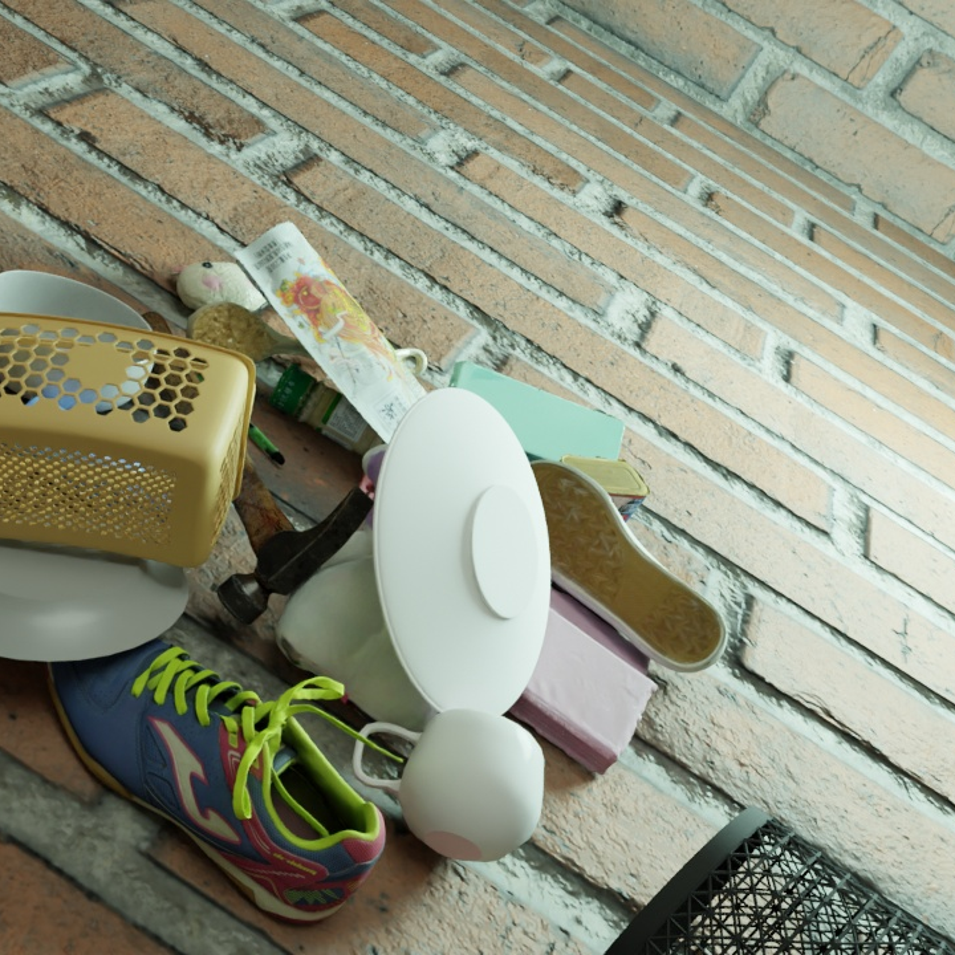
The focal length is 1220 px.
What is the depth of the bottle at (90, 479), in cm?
85.8
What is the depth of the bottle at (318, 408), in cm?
104.7
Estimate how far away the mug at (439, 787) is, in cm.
76.2
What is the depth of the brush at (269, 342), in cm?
110.4
